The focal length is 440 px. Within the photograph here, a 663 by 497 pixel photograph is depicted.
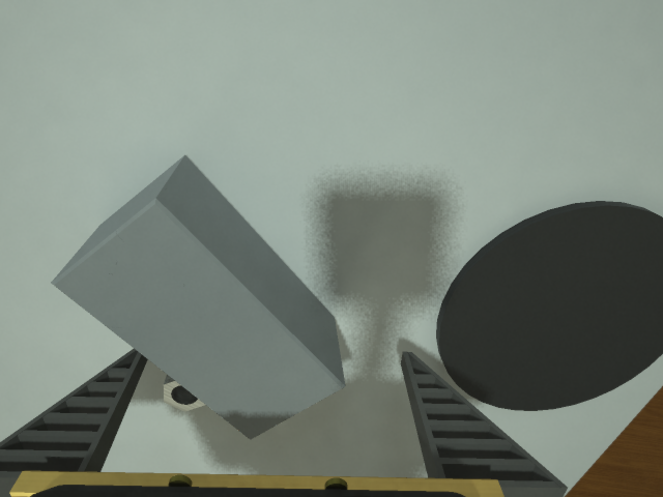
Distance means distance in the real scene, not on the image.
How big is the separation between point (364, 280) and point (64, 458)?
10.2 centimetres

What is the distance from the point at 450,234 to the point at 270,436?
11.8 cm

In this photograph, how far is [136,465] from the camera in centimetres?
19.5

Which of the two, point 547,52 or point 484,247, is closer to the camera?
point 547,52

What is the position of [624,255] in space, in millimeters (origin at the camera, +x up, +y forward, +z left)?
(-2, 157, -100)

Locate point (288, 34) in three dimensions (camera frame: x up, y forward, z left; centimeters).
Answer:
(5.7, 11.7, 1.2)

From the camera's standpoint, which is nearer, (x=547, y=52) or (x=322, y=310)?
(x=547, y=52)

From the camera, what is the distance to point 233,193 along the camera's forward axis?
0.14 meters

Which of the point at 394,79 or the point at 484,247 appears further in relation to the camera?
the point at 484,247

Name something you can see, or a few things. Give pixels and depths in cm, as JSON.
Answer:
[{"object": "coaster", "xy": [567, 305], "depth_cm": 16.6}, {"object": "block", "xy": [207, 302], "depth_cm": 11.3}]

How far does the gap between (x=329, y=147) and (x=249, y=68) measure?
32 mm

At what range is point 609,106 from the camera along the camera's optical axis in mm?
135

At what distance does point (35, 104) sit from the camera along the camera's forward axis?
0.389 ft

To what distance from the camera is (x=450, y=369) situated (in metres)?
0.18

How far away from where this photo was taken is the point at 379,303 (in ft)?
0.53

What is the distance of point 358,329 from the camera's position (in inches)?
6.61

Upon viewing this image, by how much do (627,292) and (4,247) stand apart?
216mm

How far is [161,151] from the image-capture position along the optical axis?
5.05 inches
